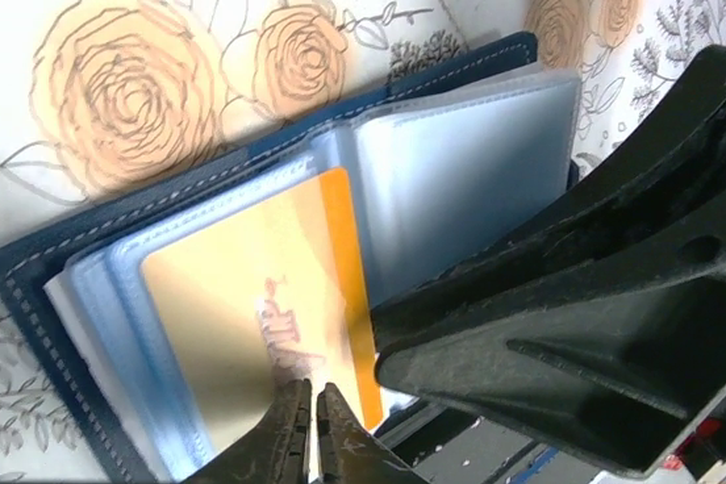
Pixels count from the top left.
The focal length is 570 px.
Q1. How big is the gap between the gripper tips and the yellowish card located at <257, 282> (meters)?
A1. roughly 0.035 m

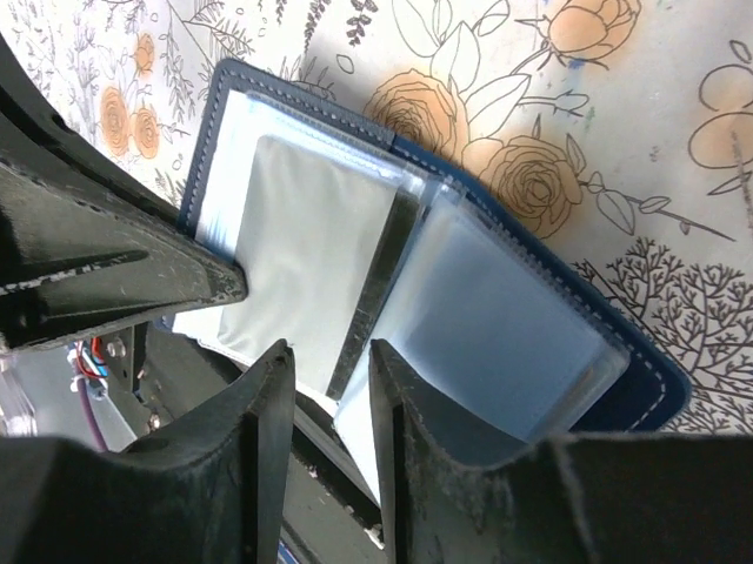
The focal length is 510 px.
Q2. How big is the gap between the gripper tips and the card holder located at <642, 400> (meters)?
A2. roughly 0.079 m

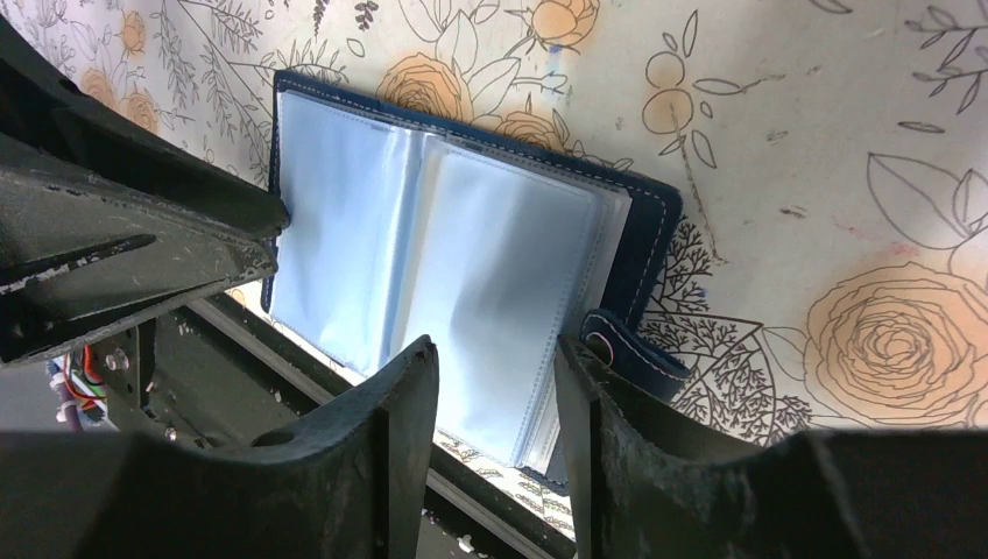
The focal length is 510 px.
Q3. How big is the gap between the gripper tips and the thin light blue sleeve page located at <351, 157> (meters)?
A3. roughly 0.082 m

